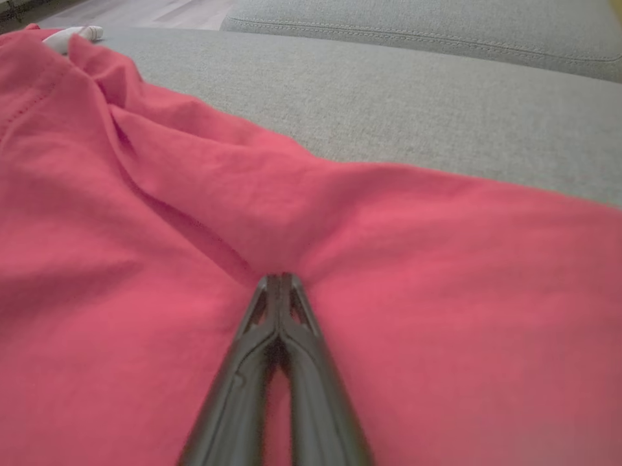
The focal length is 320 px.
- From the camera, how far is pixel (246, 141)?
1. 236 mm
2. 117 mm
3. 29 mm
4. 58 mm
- 2
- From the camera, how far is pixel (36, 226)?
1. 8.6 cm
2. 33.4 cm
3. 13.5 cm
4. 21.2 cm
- 1
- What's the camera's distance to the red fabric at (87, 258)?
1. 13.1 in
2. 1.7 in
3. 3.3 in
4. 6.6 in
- 3
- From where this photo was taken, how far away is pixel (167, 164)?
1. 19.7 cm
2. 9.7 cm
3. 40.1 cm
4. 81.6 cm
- 2
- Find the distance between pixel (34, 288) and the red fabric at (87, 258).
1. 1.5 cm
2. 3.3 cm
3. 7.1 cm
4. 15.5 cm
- 1
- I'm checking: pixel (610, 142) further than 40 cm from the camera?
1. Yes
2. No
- 2
